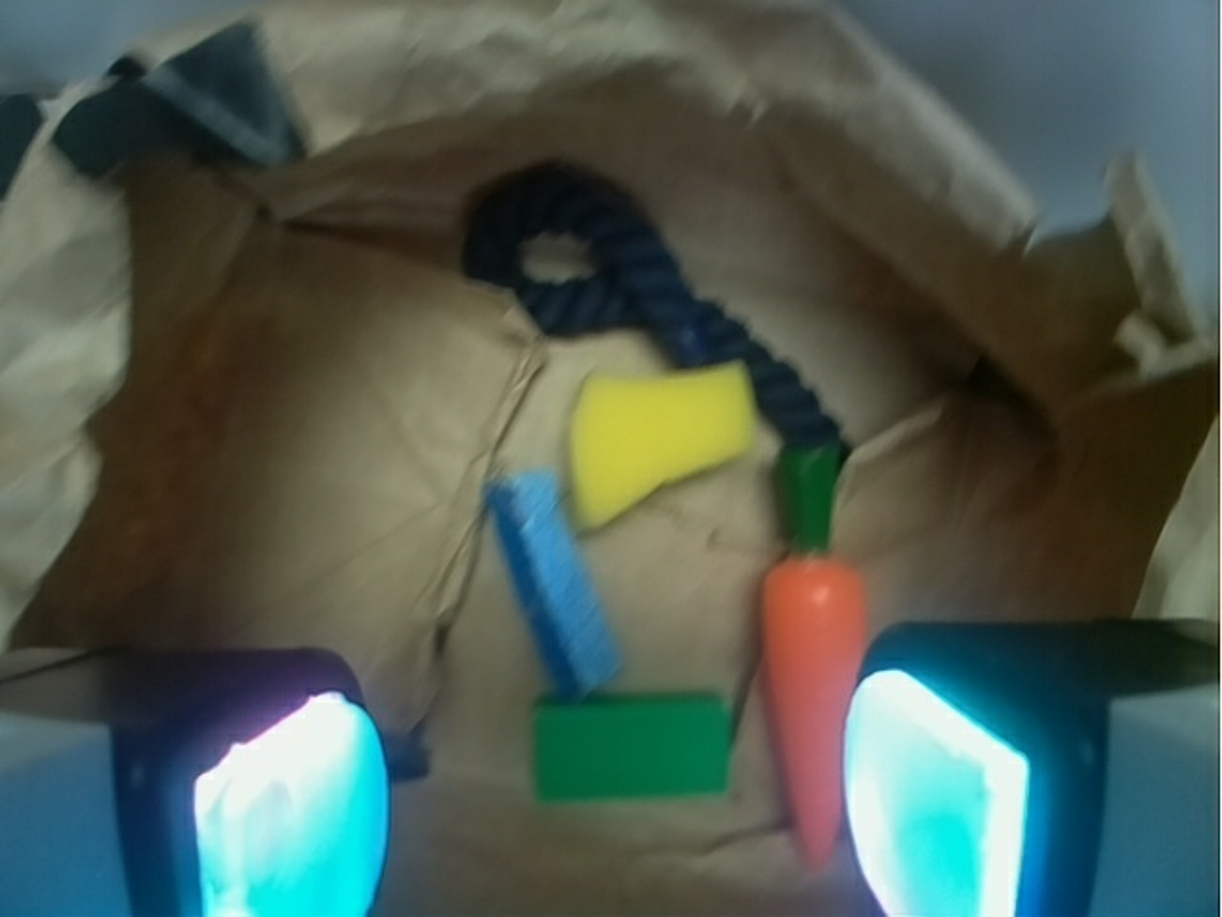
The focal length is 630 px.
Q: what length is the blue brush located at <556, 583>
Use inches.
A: I make the blue brush located at <556, 583> about 2.6 inches.
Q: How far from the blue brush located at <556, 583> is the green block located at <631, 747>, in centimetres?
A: It's about 6.0 centimetres.
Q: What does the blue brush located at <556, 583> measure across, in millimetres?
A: It measures about 21 millimetres.
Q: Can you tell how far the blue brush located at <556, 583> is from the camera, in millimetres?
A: Close to 179 millimetres.
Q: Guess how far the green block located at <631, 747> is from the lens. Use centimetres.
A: Around 19.2 centimetres.
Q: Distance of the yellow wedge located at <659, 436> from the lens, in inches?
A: Looks like 7.0 inches.
